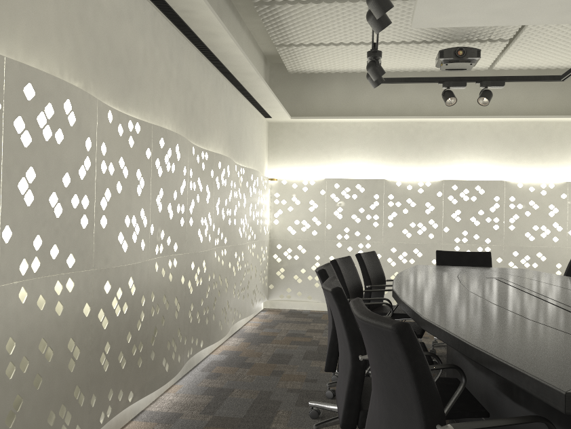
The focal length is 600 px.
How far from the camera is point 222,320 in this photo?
14.1ft

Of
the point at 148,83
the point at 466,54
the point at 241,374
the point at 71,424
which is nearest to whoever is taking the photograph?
the point at 71,424

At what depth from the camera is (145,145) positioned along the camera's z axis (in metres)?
2.80

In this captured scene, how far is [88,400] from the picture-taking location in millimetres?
2254

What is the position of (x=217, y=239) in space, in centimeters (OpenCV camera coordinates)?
(-48, 18, 424)

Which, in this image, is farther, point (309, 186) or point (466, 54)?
point (309, 186)

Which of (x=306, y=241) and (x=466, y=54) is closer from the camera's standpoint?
(x=466, y=54)

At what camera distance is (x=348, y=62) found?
5.82 meters

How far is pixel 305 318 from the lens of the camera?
596 centimetres

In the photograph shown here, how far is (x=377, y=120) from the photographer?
6.28 m

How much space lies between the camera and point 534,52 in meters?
5.38

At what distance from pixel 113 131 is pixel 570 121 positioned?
5179 mm

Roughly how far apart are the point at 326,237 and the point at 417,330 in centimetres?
310

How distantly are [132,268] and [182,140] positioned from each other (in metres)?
0.94

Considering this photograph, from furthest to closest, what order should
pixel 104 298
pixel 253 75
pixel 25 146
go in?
1. pixel 253 75
2. pixel 104 298
3. pixel 25 146

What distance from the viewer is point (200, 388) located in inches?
133

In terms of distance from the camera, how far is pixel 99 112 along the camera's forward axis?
2298 millimetres

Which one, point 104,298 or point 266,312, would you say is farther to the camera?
point 266,312

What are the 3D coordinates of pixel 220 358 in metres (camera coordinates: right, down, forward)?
(-0.45, 0.99, 4.12)

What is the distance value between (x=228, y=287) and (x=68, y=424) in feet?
8.15

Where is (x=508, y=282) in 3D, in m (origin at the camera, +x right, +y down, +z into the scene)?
(1.20, 0.37, 3.27)

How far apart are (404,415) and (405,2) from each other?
350cm

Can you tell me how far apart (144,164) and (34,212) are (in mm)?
957
